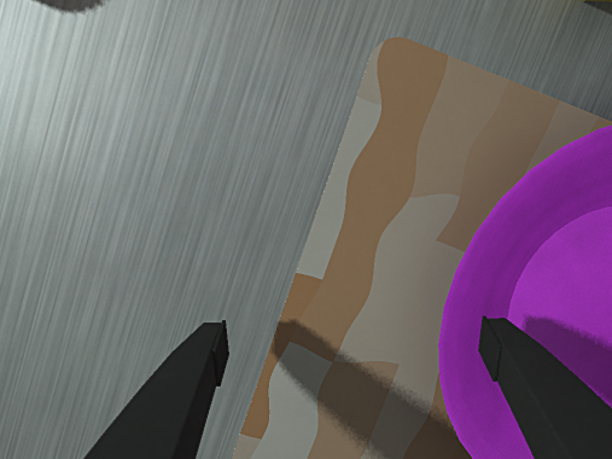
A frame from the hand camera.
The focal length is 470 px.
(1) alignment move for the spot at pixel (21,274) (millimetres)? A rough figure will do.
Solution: Left: 127 millimeters, up: 16 millimeters.
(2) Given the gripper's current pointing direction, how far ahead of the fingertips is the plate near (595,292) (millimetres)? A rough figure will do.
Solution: 42 millimeters.
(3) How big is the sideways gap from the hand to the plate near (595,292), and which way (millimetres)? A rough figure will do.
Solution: Right: 113 millimeters.
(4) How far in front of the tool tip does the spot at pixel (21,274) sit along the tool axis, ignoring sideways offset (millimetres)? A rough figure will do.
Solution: 17 millimeters.
